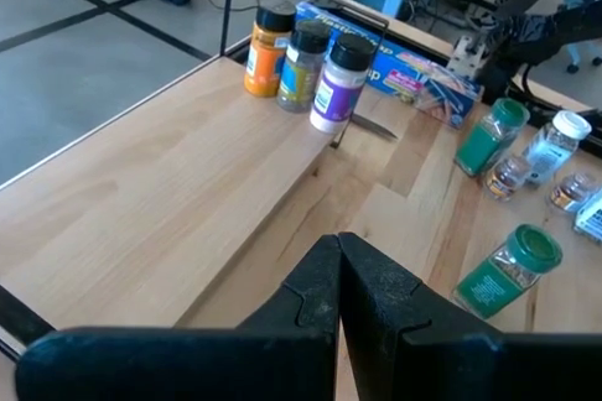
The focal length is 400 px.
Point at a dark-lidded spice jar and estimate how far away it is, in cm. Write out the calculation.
Pixel: (529, 254)
Edge pixels: (491, 254), (524, 292)
Apparent size = √((524 − 491)² + (292 − 254)²) = 50 px
Real size ≈ 4.3 cm
Depth = focal length × real size ÷ apparent size = 400 × 4.3 ÷ 50 = 34.4 cm
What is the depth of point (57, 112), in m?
1.56
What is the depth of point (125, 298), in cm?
30.1
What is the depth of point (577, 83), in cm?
259.7
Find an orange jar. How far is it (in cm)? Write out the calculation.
Pixel: (275, 17)
Edge pixels: (256, 94), (280, 0)
Apparent size = √((280 − 256)² + (94 − 0)²) = 97 px
Real size ≈ 11.1 cm
Depth = focal length × real size ÷ apparent size = 400 × 11.1 ÷ 97 = 45.8 cm
